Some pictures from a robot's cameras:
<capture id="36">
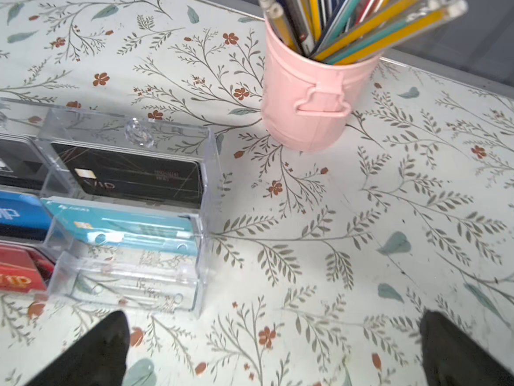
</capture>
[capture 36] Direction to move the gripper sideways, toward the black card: left.
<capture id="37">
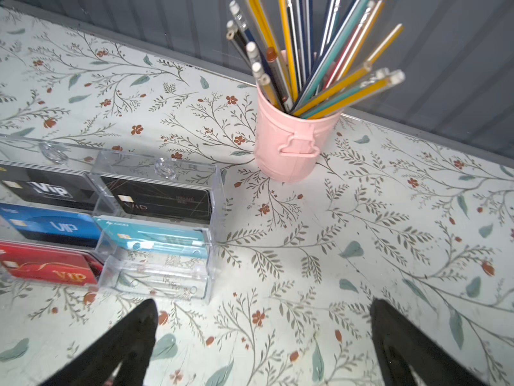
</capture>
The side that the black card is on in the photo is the left.
